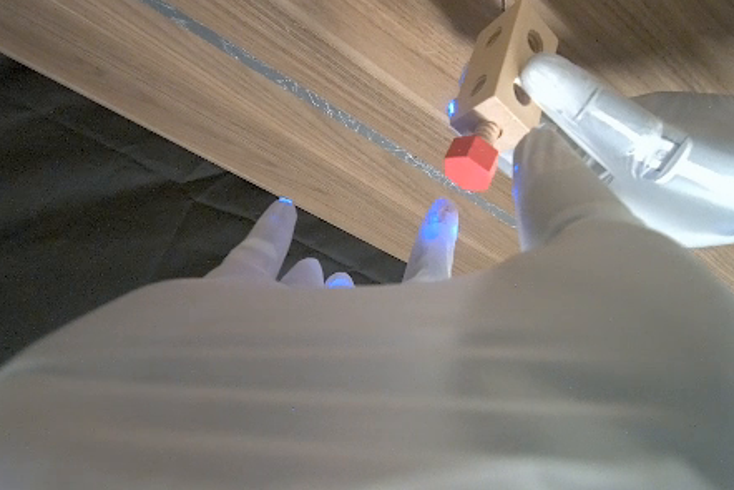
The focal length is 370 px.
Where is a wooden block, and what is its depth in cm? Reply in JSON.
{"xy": [517, 37], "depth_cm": 17.1}
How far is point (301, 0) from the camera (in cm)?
29.7
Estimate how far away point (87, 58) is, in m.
0.441
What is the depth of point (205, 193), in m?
0.574
